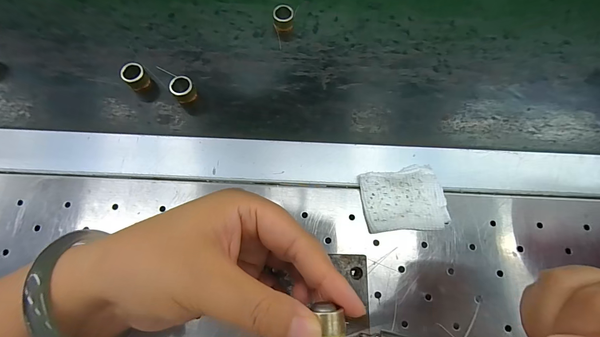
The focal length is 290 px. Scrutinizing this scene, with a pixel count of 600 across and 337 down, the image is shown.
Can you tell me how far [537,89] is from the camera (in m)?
0.287

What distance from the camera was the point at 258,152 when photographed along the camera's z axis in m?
0.254

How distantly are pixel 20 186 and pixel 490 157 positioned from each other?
1.307ft

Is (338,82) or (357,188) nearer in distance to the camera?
(357,188)

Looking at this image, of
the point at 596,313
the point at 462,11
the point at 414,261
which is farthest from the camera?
the point at 462,11

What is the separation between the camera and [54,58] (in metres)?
0.268

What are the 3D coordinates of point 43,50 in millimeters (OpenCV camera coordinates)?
(-246, -113, 270)

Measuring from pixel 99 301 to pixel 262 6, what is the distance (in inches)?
11.49

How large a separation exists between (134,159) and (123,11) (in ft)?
0.551

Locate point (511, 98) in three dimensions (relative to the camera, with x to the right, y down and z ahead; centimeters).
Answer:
(20.2, -6.7, 28.2)

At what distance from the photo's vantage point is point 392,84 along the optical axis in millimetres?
283

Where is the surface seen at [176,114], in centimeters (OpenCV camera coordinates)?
(-11.5, -5.1, 26.7)

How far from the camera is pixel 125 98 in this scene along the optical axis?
0.265 metres

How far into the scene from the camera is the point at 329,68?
0.939ft

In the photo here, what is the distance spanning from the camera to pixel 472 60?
0.293m

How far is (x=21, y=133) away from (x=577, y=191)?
47.5 cm

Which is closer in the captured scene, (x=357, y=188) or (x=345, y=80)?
(x=357, y=188)

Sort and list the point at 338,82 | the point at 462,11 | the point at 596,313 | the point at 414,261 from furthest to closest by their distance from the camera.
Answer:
1. the point at 462,11
2. the point at 338,82
3. the point at 414,261
4. the point at 596,313

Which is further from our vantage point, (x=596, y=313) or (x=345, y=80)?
(x=345, y=80)

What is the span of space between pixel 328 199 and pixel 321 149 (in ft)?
0.145

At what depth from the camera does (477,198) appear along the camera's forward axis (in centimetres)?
25.3

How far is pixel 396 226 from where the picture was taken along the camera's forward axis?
9.29 inches

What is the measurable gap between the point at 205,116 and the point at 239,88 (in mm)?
43
